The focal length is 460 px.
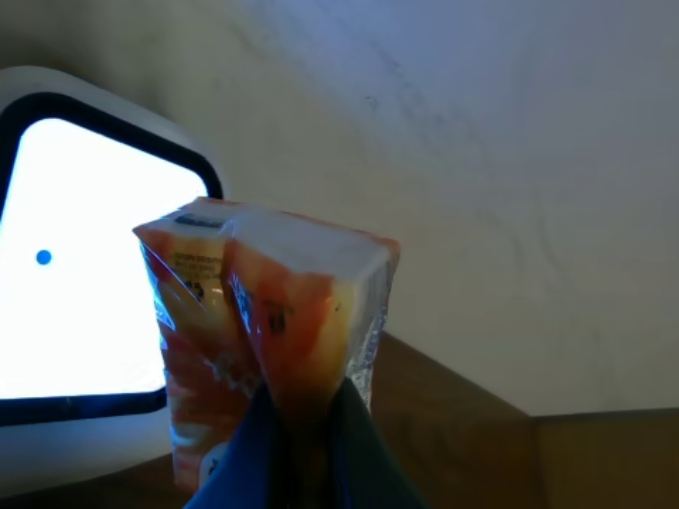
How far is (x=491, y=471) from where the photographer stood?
0.56 meters

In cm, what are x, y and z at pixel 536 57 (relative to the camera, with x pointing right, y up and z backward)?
(7.2, 7.3, -17.4)

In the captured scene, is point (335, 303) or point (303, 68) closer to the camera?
point (335, 303)

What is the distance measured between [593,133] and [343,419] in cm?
18.9

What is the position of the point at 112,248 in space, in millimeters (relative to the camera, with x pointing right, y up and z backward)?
(-67, 2, -129)

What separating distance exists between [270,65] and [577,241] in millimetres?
213

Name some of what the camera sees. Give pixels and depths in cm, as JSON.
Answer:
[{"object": "orange plastic-wrapped packet", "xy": [273, 306], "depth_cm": 7.6}]

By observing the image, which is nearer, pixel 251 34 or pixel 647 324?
pixel 251 34

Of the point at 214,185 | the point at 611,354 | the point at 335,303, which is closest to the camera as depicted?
the point at 335,303

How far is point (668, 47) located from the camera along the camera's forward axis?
0.17m

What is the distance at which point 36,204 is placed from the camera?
0.363 feet

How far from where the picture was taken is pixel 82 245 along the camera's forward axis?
12.2 cm

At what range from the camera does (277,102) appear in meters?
0.19

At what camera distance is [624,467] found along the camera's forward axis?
26.58 inches

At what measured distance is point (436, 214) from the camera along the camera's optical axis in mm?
262

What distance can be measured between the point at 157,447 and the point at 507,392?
56.7 cm

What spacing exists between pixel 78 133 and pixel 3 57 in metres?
0.09

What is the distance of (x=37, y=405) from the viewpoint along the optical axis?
0.371ft
